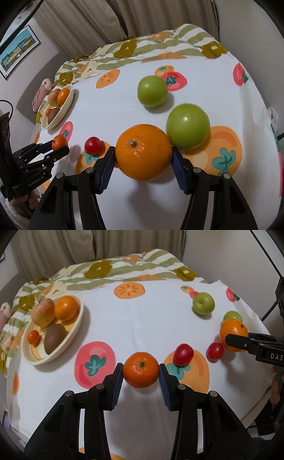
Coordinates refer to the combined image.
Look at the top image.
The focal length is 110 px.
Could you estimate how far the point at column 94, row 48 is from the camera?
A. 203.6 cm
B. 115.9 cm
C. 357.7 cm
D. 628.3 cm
B. 115.9 cm
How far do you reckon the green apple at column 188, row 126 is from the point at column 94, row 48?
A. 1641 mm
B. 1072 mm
A. 1641 mm
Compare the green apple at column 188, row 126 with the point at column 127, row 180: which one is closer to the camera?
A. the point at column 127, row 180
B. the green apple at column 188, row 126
B. the green apple at column 188, row 126
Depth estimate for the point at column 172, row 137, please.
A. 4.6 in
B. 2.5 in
A. 4.6 in
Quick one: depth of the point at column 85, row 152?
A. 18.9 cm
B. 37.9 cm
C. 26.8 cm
A. 18.9 cm
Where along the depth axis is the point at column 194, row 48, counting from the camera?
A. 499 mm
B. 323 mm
A. 499 mm
